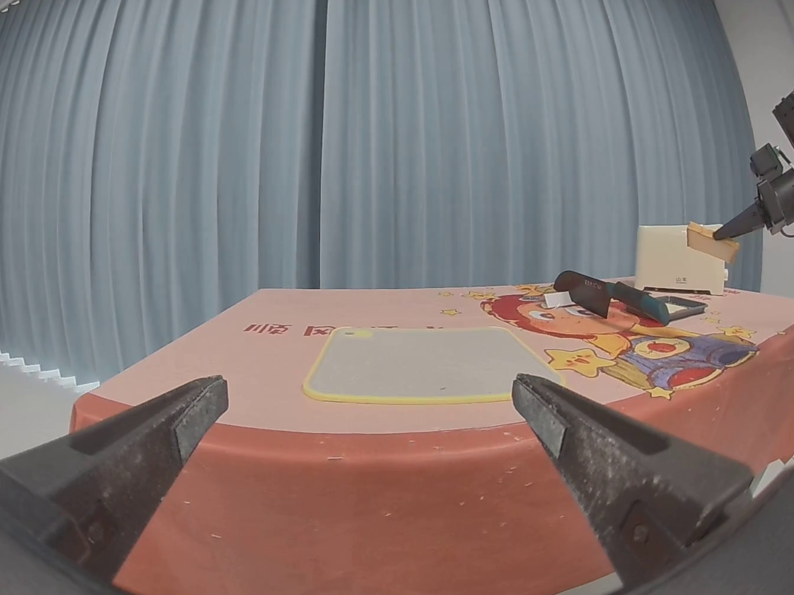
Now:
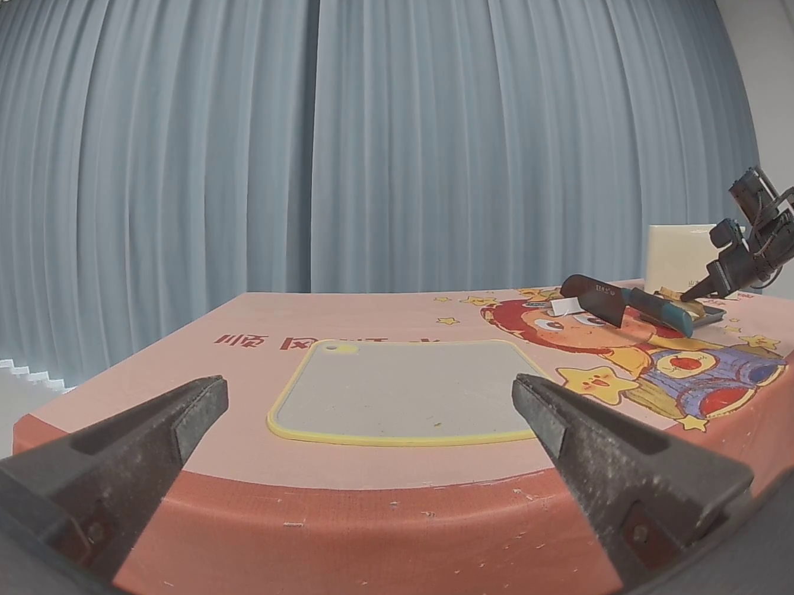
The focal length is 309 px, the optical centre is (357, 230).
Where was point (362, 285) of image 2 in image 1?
[369, 284]
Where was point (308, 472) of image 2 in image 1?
[341, 423]
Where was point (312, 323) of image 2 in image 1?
[330, 314]
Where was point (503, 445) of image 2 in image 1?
[496, 404]
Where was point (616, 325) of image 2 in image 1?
[602, 316]
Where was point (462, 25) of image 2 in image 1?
[464, 32]
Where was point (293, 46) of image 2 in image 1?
[302, 53]
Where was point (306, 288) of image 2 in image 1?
[318, 286]
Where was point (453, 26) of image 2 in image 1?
[456, 33]
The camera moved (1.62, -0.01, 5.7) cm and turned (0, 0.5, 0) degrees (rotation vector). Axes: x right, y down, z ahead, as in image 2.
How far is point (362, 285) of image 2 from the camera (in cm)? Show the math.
Match in image 1: (369, 284)
Lens distortion: small
With the camera's turn undone = (369, 284) rotated by (0, -0.5, 0) degrees = (366, 284)
Disparity in x = 366 - 362 = 4 px, too small to triangulate
Depth ≈ 119.8 cm
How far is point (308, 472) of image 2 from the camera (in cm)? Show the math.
Match in image 1: (341, 423)
Lens distortion: too large to triangulate
Depth ≈ 16.2 cm
